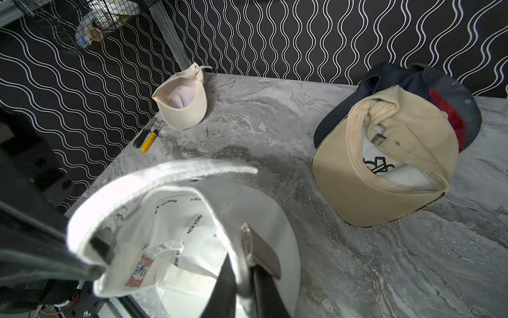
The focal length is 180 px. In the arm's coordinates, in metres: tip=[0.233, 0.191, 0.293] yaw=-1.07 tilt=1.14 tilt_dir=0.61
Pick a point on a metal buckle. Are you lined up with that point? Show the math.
Metal buckle: at (258, 251)
Where the gripper would land if lowered vertically: (247, 257)
Error right in the picture: about 0.009 m
Error up in the picture: about -0.002 m
Picture right, in the arm's axes = (cos(yaw), sin(yaw)) = (cos(-1.07), sin(-1.07)) = (0.480, -0.877)
Picture up, in the arm's axes = (-sin(yaw), cos(yaw)) = (0.877, 0.480)
Move = error right * picture right + error up * picture up = 0.009 * (0.480, -0.877) + (-0.002) * (0.877, 0.480) = (0.003, -0.009) m
Goal = tip + move = (0.233, 0.191) + (0.003, -0.009) = (0.236, 0.182) m
Length of the move = sqrt(0.003^2 + (-0.009)^2) = 0.009 m
Lined up (within 0.02 m)? 0.009 < 0.02, so yes
